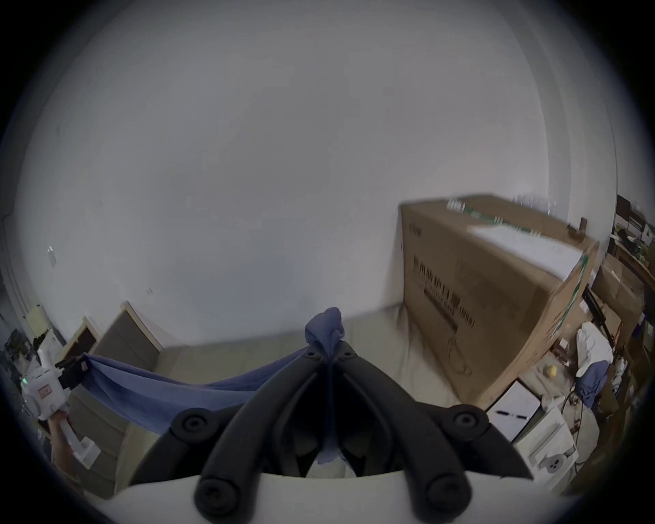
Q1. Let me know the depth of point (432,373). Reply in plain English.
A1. The distance between the lens and point (432,373) is 0.551m.

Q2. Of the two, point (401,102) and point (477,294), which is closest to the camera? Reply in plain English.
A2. Of the two, point (401,102) and point (477,294), the one nearest the camera is point (477,294).

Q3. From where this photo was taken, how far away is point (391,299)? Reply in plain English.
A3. In this image, the depth of point (391,299) is roughly 0.893m.

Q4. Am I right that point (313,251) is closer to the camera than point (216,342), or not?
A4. Yes

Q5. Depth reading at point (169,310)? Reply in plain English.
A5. Along the camera's viewing axis, point (169,310) is 0.780m out.

